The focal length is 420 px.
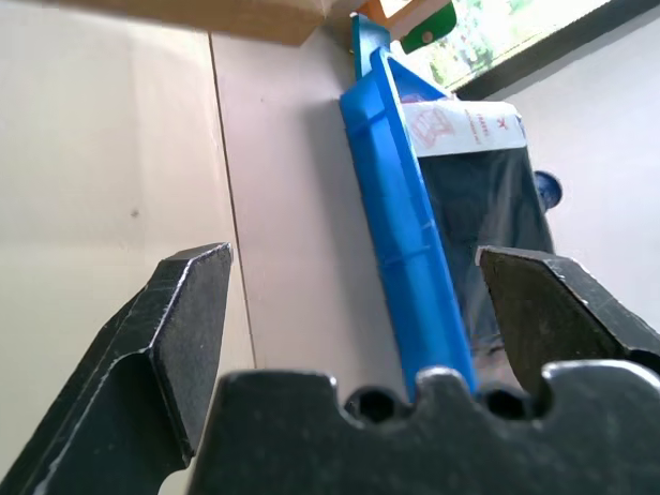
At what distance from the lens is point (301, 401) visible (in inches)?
2.06

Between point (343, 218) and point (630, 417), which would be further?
point (343, 218)

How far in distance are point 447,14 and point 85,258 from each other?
0.534m

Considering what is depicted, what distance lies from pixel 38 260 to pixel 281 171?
0.181 m

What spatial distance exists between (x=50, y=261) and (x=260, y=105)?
0.683ft

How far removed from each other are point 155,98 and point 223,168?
0.060 m

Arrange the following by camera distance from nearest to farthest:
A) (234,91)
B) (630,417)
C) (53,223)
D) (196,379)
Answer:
(630,417)
(196,379)
(53,223)
(234,91)

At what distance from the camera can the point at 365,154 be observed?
0.376 m

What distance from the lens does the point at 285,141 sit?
34.2cm

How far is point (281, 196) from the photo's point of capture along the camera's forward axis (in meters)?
0.313

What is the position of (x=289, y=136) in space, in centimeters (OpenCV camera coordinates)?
(-3.3, -9.1, 34.8)

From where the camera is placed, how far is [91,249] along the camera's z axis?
0.198m

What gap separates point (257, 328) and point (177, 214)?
80 mm

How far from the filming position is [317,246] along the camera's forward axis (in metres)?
0.318

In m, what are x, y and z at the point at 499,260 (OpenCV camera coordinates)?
(0.037, 0.003, 0.092)

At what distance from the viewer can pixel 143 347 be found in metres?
0.058

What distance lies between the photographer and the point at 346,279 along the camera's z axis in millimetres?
325

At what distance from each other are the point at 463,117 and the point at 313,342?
299 millimetres

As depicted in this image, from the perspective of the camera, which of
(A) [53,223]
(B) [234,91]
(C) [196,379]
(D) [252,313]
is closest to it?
(C) [196,379]

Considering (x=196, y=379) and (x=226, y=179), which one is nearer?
(x=196, y=379)

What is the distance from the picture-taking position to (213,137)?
0.289m

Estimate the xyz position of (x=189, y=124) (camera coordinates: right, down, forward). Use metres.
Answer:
(-0.093, -0.081, 0.278)
